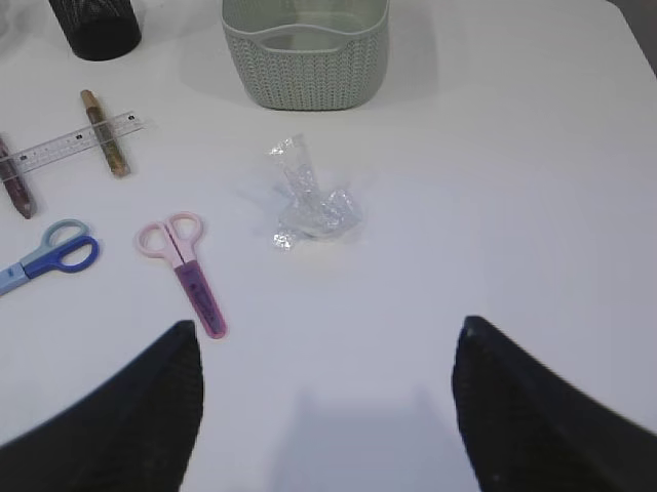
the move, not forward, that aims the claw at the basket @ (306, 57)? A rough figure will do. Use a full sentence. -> The sideways and vertical offset from the gripper's axis to the basket @ (306, 57) is 10 mm left and 25 mm up.
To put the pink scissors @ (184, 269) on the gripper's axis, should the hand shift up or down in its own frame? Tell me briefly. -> It's down in the gripper's frame.
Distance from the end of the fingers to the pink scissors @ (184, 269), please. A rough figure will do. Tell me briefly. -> The pink scissors @ (184, 269) sit 290 mm from the gripper's fingertips.
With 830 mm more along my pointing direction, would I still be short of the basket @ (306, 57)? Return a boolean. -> false
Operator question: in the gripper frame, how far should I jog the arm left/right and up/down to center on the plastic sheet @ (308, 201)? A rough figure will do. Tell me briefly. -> You'd move 10 mm left and 86 mm down.
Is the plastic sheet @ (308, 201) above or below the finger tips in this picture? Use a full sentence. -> In the picture, the plastic sheet @ (308, 201) is above the finger tips.
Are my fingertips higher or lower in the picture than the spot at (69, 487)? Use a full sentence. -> In the picture, the fingertips appear higher than the spot at (69, 487).
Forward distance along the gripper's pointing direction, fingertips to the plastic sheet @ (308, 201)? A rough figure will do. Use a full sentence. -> Measured along the approach axis, the fingertips are short of the plastic sheet @ (308, 201) by 304 mm.
